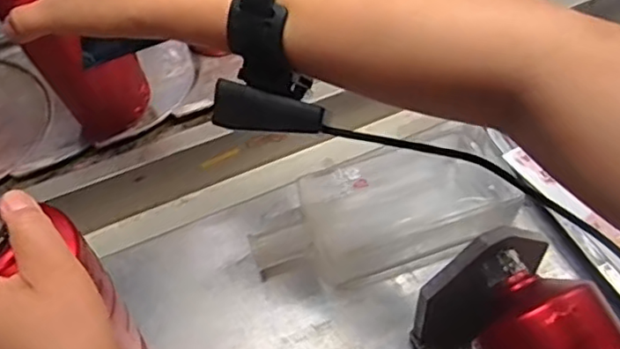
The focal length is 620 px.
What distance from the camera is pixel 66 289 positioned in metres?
0.312

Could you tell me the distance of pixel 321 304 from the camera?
0.512 metres

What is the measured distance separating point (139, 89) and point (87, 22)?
16.5cm

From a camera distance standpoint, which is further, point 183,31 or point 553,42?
point 183,31

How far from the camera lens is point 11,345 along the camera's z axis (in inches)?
11.64

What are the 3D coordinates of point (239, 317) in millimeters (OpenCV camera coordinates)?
(-58, 118, 510)

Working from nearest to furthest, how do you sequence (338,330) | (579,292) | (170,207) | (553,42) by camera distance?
(553,42) → (579,292) → (338,330) → (170,207)

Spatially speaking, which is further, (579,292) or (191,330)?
(191,330)

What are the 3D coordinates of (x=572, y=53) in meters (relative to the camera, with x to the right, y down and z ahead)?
(0.113, -0.052, 0.266)

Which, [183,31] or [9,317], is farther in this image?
[183,31]

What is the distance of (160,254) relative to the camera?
545 mm

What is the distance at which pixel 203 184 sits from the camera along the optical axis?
0.608 metres

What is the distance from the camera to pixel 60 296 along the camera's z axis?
30.9 centimetres

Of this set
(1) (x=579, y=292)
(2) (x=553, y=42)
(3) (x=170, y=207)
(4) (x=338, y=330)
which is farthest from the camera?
(3) (x=170, y=207)

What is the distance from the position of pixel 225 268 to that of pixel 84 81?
20.2cm

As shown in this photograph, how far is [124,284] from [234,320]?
10.3 cm

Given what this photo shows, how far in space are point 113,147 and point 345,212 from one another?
0.232 metres

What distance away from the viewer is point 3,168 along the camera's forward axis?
0.566 meters

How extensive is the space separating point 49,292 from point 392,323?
0.929 feet

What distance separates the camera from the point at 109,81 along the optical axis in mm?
546

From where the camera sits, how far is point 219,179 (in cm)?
61.1

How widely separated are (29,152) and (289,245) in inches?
10.61

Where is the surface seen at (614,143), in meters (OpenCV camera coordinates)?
(0.125, -0.013, 0.253)
